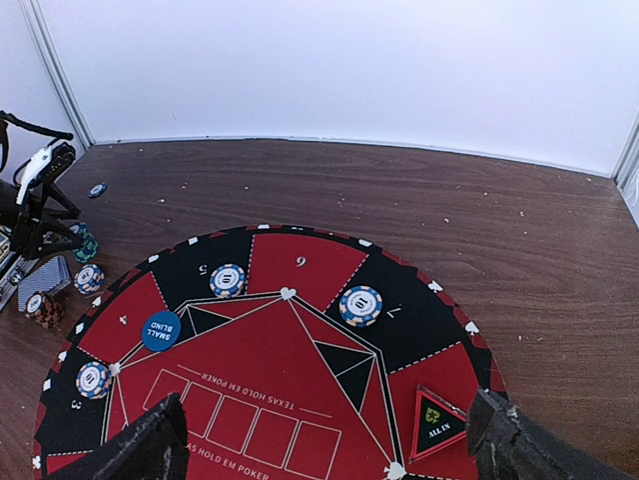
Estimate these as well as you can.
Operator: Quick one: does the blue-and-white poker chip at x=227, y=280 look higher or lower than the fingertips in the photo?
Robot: Higher.
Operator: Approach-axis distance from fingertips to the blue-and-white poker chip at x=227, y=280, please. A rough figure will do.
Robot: 24 cm.
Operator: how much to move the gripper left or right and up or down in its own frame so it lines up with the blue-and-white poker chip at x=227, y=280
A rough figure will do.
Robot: Left by 11 cm / down by 10 cm.
